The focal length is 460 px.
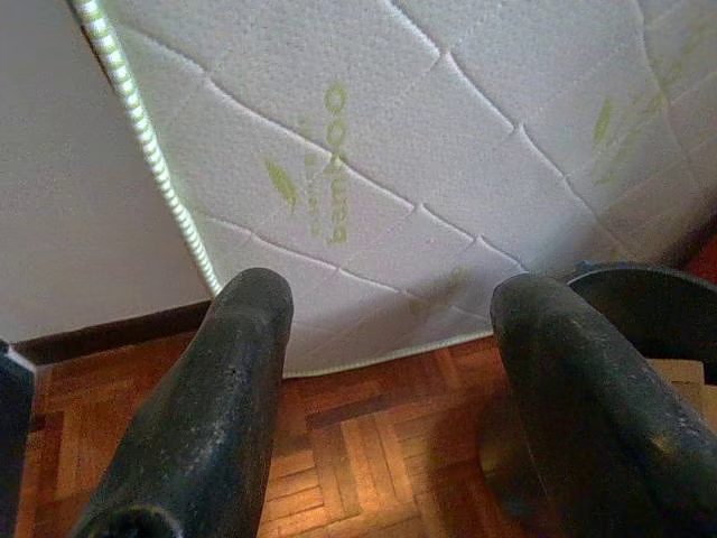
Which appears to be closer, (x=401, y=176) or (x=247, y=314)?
(x=247, y=314)

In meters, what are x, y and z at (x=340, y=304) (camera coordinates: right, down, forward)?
(-0.025, 0.040, 0.543)

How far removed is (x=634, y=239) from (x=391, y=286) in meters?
0.35

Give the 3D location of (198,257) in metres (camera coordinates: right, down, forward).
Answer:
(-0.145, -0.012, 0.406)

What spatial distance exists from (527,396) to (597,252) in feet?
1.98

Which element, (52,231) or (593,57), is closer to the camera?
(593,57)

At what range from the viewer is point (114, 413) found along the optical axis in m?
0.69

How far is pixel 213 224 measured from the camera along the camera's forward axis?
1.234 ft

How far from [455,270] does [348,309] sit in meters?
0.14

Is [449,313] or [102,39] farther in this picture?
[449,313]

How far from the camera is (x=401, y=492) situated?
635 mm

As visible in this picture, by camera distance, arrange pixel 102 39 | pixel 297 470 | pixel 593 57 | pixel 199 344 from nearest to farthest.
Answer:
pixel 199 344 < pixel 102 39 < pixel 593 57 < pixel 297 470

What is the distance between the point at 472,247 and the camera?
0.51m

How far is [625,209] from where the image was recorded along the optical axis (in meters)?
0.53

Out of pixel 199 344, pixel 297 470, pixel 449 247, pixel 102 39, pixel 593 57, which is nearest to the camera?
pixel 199 344

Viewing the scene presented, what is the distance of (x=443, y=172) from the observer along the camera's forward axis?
391 mm

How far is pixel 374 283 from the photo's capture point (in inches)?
20.52

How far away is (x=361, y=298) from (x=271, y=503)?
12.65 inches

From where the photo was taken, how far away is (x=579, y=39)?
0.31m

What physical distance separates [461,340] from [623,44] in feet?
1.65

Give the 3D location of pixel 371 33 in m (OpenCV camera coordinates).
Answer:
(0.006, -0.142, 0.270)

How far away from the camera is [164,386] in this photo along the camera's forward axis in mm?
64

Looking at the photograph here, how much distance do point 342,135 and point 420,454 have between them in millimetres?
503
